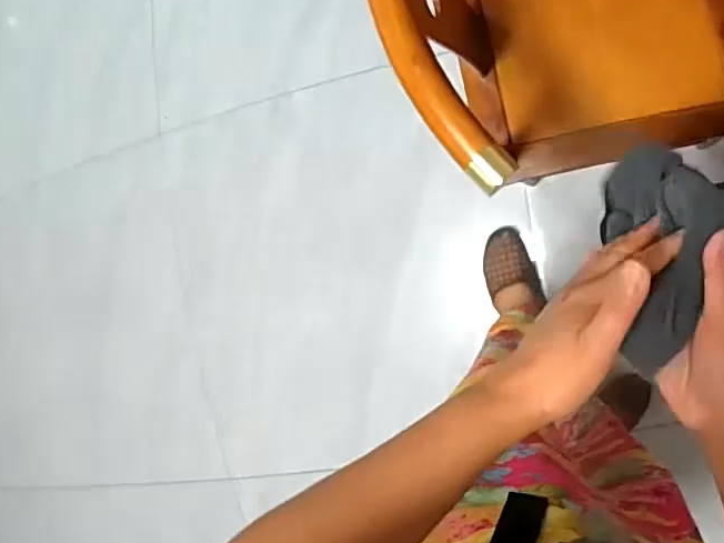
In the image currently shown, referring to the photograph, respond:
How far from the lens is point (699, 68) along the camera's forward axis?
75.6 cm

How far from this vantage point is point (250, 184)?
4.641 ft

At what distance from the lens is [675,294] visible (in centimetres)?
39.4

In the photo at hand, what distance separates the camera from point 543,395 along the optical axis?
0.38 metres

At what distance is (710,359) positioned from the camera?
1.250ft

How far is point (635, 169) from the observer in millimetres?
471

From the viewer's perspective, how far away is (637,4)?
2.566ft

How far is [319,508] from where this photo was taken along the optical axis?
38.4cm

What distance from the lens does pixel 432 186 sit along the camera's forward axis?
128.8 centimetres
